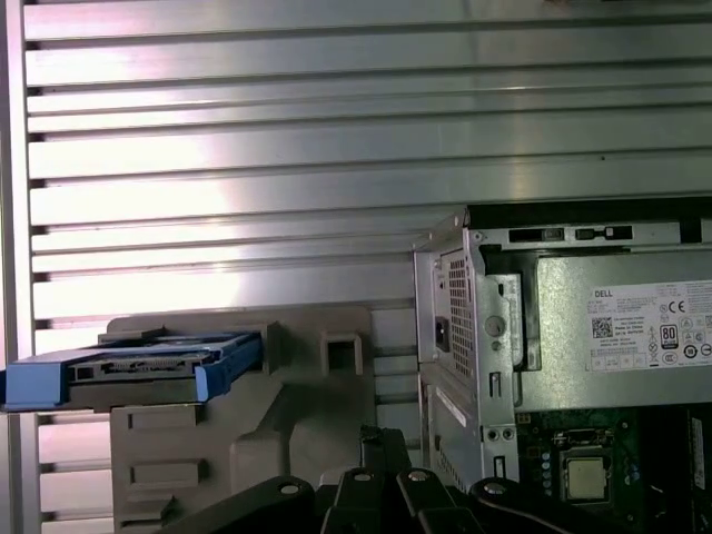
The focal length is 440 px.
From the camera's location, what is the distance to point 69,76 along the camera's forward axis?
0.372 meters

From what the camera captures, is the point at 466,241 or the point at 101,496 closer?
the point at 466,241

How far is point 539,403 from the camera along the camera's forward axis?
21.5cm

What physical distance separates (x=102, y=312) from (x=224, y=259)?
11.1cm

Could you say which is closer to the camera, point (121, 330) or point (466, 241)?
point (466, 241)

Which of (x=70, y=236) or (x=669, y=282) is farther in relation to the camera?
(x=70, y=236)

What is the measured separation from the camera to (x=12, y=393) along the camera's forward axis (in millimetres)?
208

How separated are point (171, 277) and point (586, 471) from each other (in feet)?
1.225

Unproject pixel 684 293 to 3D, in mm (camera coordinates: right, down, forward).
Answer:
(165, 10, 219)

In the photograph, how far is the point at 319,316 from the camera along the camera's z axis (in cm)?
36.6

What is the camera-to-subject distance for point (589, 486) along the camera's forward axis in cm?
34.7

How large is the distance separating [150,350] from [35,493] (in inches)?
9.30

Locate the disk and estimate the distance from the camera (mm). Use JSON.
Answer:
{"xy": [134, 373], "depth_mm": 215}

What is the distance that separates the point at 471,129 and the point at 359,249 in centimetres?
14.2

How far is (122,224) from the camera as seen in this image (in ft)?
1.215

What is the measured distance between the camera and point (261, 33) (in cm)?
37.7

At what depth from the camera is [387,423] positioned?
36.9 cm

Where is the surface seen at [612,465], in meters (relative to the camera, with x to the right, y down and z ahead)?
(0.206, 0.156, 0.351)
